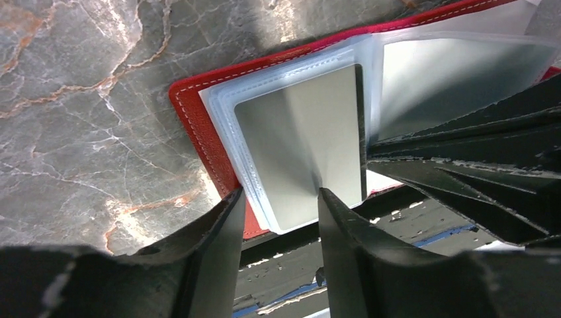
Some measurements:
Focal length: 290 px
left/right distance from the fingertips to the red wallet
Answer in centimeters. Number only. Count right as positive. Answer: -3.7
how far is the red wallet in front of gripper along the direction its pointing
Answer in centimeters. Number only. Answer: 1.0
